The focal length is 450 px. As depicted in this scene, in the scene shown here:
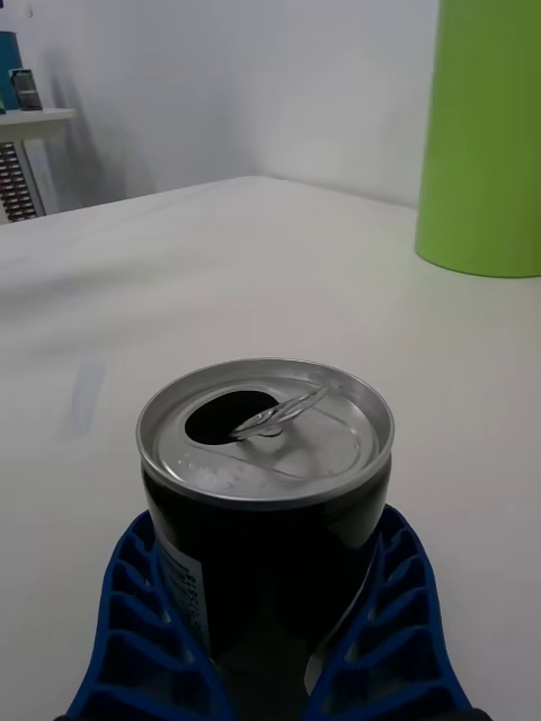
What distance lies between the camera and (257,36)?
731 mm

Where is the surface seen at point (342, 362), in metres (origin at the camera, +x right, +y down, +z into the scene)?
(0.051, -0.001, 0.299)

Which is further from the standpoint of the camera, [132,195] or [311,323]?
[132,195]

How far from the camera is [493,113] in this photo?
342 millimetres

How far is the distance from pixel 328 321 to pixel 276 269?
12.1cm

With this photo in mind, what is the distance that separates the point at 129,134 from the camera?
1.31 meters

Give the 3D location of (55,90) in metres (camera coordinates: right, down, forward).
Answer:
(-0.835, -1.088, 1.738)

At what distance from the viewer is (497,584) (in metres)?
0.17

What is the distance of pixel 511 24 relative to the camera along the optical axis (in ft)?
1.02

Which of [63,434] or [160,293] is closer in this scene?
[63,434]

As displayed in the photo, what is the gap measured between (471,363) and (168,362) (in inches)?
8.05

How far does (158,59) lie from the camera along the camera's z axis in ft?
3.34

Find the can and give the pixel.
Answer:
(265, 484)

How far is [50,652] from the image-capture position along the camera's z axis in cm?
15.5

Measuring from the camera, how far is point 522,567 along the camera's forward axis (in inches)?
6.72

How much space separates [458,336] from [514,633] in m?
0.21

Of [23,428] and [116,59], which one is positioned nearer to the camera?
[23,428]

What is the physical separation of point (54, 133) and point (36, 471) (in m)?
1.37
